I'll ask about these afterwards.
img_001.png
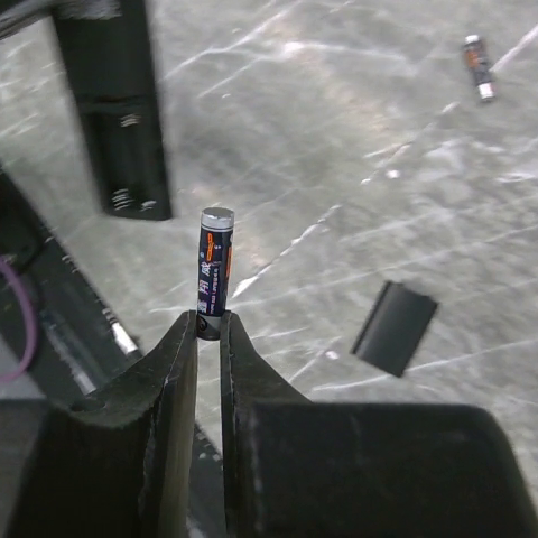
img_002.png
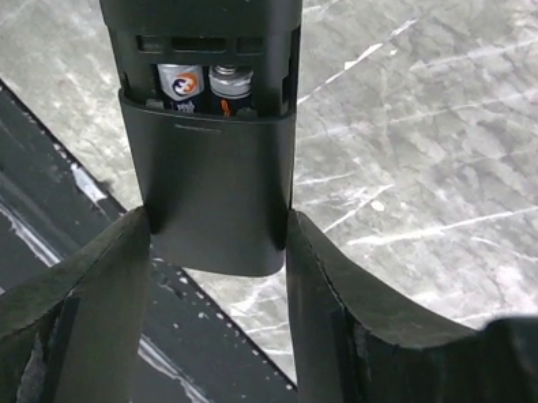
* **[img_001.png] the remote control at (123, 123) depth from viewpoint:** 178 mm
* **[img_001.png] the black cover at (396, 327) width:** 39 mm
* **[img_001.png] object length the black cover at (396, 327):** 62 mm
